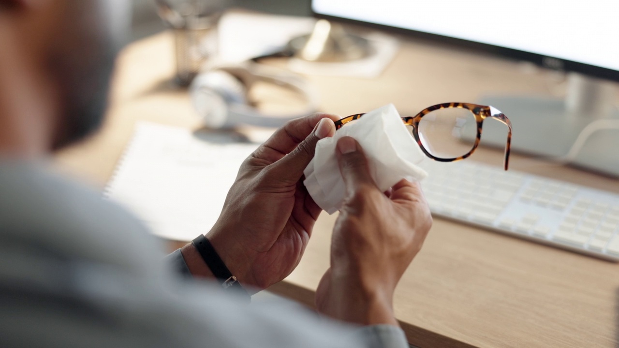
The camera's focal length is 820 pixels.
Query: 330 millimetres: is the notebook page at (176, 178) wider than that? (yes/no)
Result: no
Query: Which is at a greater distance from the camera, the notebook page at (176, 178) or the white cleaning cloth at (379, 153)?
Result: The more distant is the notebook page.
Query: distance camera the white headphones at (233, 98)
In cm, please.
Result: Approximately 100.8 centimetres.
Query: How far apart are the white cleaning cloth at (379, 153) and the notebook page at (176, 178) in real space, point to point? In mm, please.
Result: I'd say 285 millimetres.
